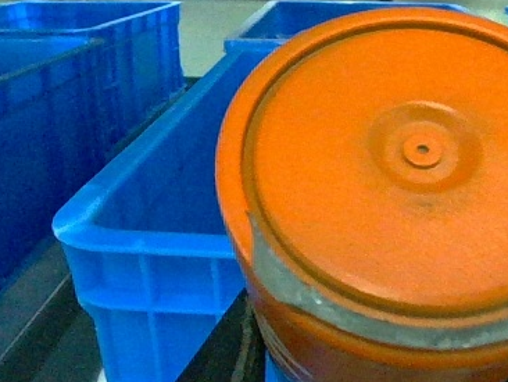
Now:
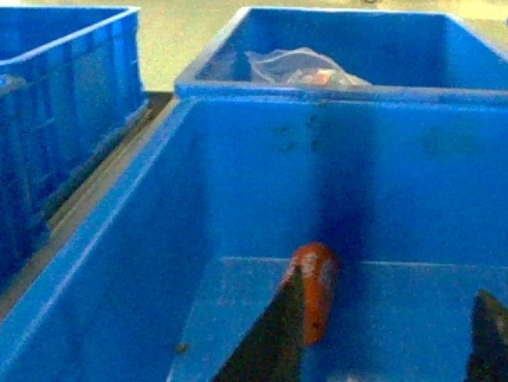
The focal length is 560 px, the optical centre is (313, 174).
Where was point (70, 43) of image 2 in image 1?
[130, 22]
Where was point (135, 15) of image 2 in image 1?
[177, 7]
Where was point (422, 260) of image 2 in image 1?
hidden
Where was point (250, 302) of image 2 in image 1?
hidden
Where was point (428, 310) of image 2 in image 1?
hidden
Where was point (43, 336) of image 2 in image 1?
[167, 146]
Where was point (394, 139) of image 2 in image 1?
hidden
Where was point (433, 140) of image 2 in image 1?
hidden
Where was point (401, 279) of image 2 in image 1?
hidden
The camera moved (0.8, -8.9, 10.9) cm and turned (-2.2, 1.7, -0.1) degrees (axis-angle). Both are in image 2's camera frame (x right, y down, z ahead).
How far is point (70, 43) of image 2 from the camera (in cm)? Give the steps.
Same point in image 1: (130, 22)
Lens distortion: small
Without the rotation = (130, 22) rotated by (2.2, -1.7, 0.1) degrees = (110, -3)
Shift in y = -3 - 43 = -46 px
Pixels from centre = -3 - 174 = -177 px
Depth = (focal length · move down - pixels from centre · move ahead) / shift = (560 · (-8.9) - (-177) · 10.9) / (-46) = (-4984 - (-1929.3)) / (-46) = -3054.7 / (-46) = 66.4 cm
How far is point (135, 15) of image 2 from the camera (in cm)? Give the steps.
Same point in image 1: (177, 7)
Lens distortion: small
Without the rotation = (177, 7) rotated by (2.2, -1.7, 0.1) degrees = (158, -18)
Shift in y = -18 - 15 = -33 px
Pixels from centre = -18 - 174 = -192 px
Depth = (focal length · move down - pixels from centre · move ahead) / shift = (560 · (-8.9) - (-192) · 10.9) / (-33) = (-4984 - (-2092.8)) / (-33) = -2891.2 / (-33) = 87.6 cm
